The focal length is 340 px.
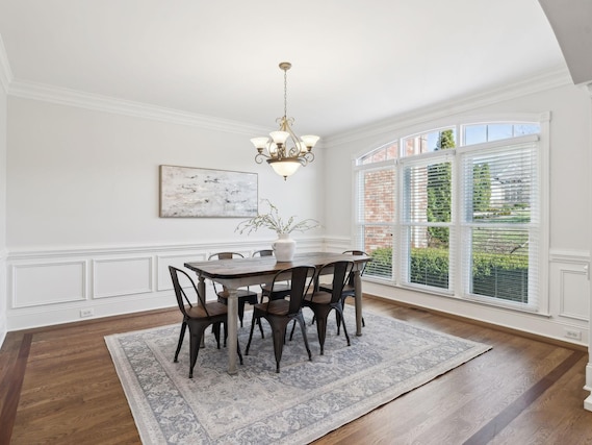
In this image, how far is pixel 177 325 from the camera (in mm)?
3971

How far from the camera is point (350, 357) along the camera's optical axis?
10.2 ft

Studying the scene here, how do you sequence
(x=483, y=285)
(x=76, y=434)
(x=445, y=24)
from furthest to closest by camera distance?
(x=483, y=285)
(x=445, y=24)
(x=76, y=434)

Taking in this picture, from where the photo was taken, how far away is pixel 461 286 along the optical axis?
4.43m

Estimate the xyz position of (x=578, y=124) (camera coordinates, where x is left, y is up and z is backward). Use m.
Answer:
(-2.78, 0.96, -3.47)

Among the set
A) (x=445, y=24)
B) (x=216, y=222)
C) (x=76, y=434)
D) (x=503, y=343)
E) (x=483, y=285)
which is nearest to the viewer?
(x=76, y=434)

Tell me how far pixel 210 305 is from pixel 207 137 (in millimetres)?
2921

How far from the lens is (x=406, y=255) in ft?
16.9

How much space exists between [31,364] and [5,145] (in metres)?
2.33

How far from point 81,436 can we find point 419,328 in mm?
3343

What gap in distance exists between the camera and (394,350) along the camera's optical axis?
3.31 metres

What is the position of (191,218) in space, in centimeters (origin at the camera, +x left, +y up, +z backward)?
(152, 6, -489)

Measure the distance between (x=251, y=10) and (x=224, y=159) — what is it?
2912mm

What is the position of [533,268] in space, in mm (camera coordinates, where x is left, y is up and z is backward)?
(-2595, -502, -3841)

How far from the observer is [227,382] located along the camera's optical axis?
8.57 ft

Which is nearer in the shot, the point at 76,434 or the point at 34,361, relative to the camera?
the point at 76,434

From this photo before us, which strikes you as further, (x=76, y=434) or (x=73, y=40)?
(x=73, y=40)

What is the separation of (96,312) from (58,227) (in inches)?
44.5

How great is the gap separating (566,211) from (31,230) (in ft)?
18.9

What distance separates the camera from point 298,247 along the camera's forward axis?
20.0ft

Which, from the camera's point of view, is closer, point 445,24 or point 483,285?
point 445,24

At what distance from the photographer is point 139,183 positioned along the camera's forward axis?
4.48 m

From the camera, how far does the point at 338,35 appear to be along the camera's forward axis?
9.15 ft
